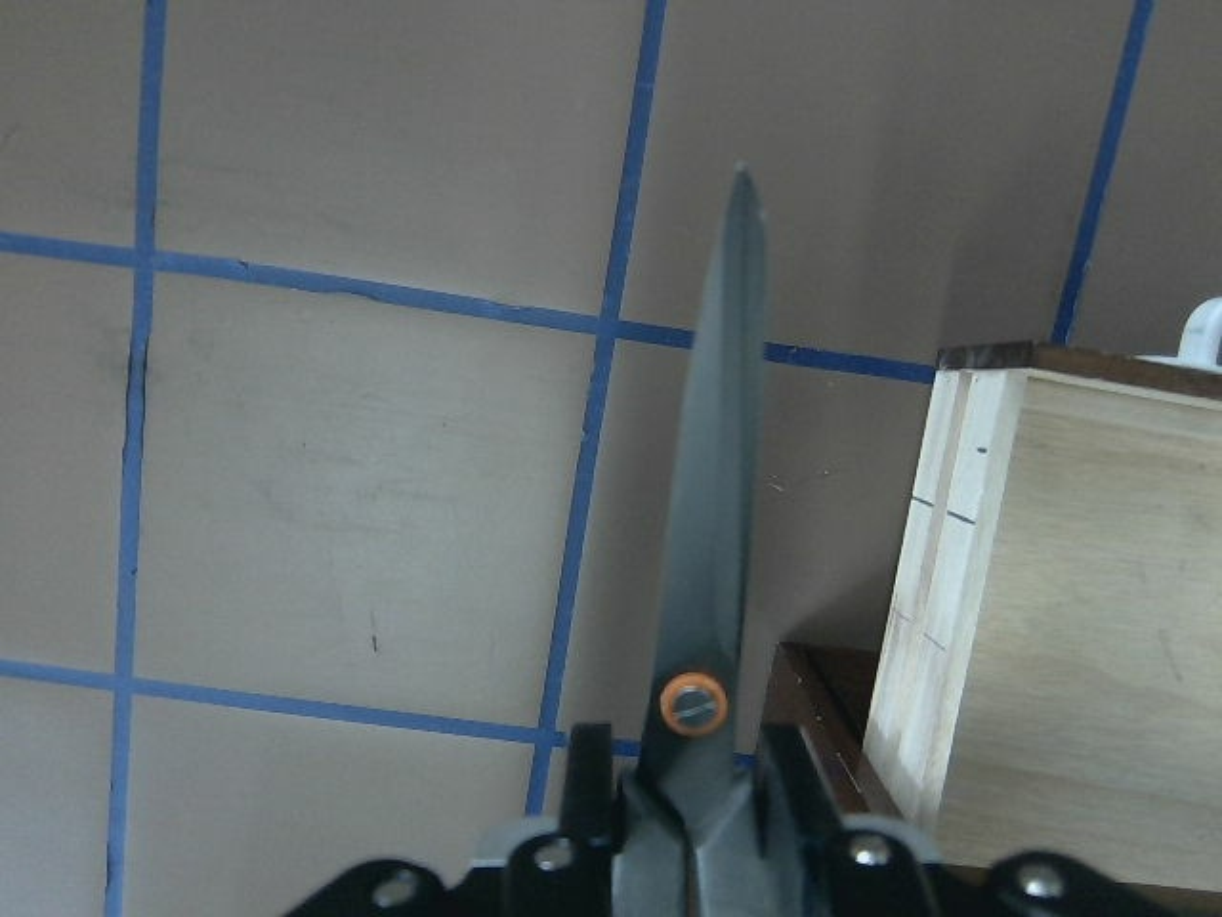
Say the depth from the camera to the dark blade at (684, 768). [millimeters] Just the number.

150

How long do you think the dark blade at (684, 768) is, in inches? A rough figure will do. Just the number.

4

